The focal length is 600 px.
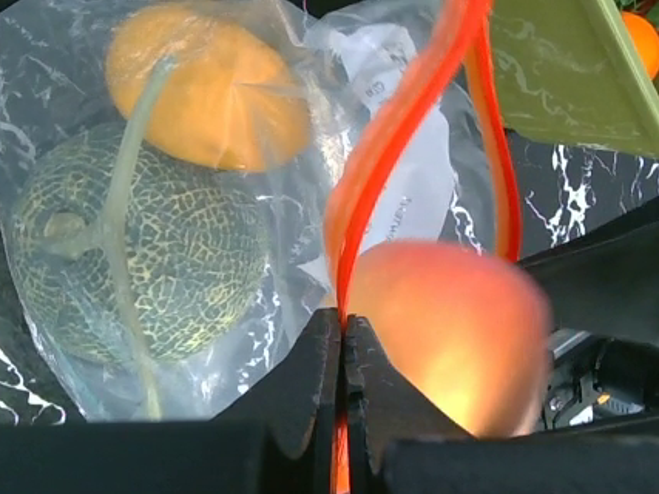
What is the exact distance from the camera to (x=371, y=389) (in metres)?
0.09

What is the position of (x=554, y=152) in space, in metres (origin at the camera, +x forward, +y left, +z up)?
(0.534, -0.203, 0.086)

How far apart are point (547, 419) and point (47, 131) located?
1.633 ft

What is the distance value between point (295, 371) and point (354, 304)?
2.64 inches

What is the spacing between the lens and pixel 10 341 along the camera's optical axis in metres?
0.34

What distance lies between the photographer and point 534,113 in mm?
414

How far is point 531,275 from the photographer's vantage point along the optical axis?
18.6cm

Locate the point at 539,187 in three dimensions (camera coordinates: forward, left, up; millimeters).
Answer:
(532, -188, 53)

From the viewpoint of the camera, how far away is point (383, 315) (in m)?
0.16

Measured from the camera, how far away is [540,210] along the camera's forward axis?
538 millimetres

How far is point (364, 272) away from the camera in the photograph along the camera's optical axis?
17.8 cm

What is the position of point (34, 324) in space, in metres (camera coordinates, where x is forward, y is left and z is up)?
(0.338, 0.163, -0.043)

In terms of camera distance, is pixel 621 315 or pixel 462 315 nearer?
pixel 462 315

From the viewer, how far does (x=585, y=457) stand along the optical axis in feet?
0.11

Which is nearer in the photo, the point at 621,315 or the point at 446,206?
the point at 621,315

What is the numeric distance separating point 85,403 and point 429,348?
272mm

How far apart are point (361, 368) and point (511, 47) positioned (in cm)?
32.2

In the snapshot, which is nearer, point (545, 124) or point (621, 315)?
point (621, 315)

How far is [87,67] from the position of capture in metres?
0.34

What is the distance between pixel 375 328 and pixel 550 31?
0.814 ft

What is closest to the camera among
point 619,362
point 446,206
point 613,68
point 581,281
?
point 581,281

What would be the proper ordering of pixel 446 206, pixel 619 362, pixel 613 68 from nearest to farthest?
pixel 613 68 < pixel 446 206 < pixel 619 362

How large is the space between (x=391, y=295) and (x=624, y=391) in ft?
1.67
